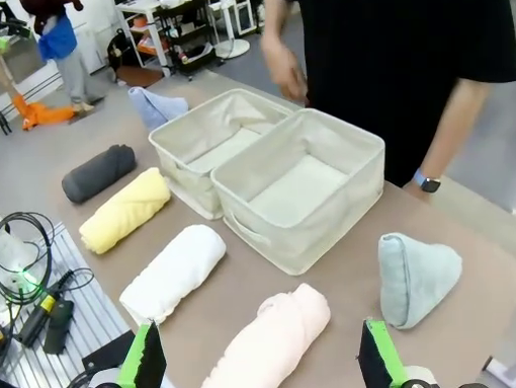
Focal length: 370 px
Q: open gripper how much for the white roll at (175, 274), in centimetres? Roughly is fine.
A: Just about 9 cm.
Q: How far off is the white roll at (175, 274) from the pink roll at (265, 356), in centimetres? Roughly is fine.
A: 22 cm or so.
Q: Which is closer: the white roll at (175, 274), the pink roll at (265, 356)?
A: Should be the pink roll.
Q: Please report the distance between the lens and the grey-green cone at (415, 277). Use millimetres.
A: The grey-green cone at (415, 277) sits about 480 mm away.
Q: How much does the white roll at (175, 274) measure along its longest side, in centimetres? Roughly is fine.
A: Maybe 21 cm.
